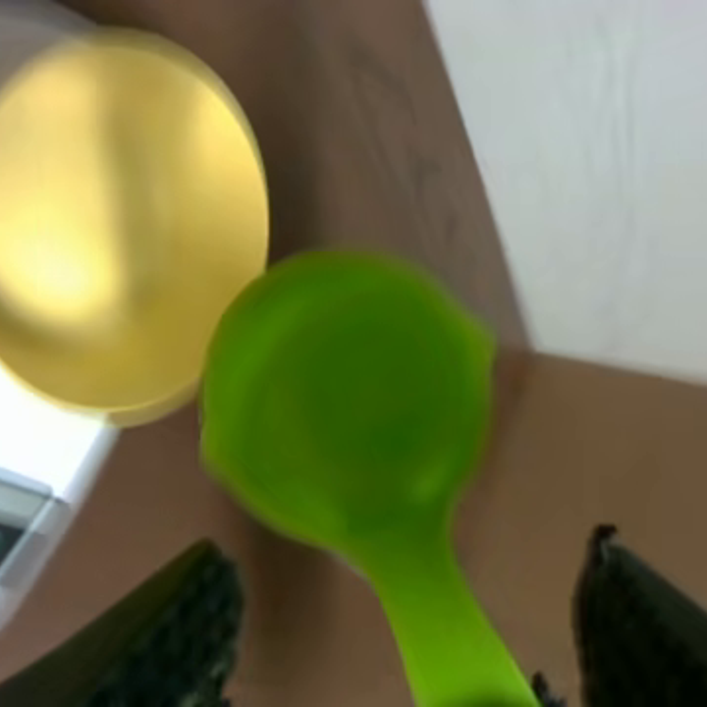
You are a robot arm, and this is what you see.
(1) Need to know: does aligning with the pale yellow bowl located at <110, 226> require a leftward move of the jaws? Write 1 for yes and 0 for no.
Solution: 1
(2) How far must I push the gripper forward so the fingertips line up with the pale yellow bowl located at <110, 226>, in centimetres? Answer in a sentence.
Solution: To be level with the pale yellow bowl located at <110, 226>, the gripper must still advance 16.6 centimetres.
